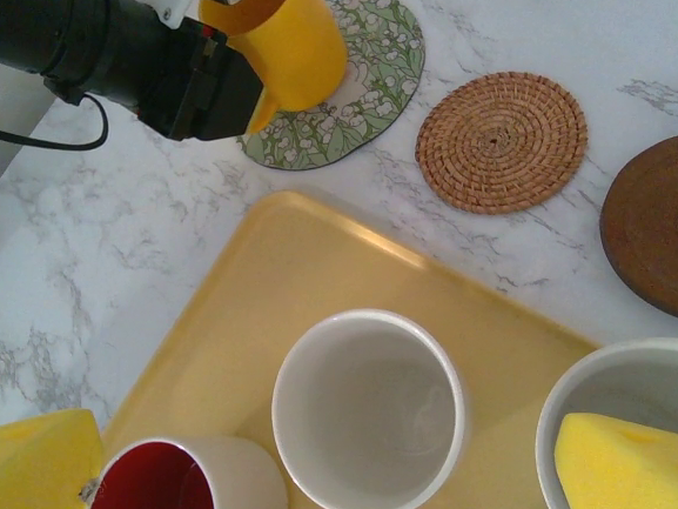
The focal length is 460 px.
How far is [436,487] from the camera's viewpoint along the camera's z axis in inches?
6.57

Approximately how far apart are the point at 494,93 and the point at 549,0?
0.086 meters

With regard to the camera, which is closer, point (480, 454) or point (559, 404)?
point (559, 404)

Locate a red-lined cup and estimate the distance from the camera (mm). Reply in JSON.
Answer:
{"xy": [173, 488], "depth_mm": 291}

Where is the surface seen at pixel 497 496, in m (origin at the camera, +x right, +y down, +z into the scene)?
(0.084, 0.129, 0.246)

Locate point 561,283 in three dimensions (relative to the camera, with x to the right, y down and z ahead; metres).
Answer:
(0.130, 0.017, 0.273)

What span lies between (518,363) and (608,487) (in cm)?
19.4

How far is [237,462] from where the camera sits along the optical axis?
25.4cm

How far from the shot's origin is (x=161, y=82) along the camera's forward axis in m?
0.262

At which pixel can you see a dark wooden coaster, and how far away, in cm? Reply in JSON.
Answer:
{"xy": [660, 229], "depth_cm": 25.6}

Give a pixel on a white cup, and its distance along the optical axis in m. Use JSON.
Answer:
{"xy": [367, 412], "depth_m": 0.269}

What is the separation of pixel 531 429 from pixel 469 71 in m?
0.248

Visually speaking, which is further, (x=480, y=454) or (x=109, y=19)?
(x=480, y=454)

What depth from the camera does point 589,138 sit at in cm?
29.6

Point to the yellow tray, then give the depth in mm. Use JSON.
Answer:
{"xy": [220, 323], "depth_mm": 344}

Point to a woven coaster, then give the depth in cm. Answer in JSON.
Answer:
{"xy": [502, 141], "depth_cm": 31.1}

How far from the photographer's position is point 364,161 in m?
0.350

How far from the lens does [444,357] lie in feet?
0.595

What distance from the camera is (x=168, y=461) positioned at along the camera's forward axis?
27.3 centimetres

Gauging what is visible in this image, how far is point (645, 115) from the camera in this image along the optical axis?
288mm

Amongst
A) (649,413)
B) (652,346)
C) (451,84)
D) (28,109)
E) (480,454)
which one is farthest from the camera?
(28,109)

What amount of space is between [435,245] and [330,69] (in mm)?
160
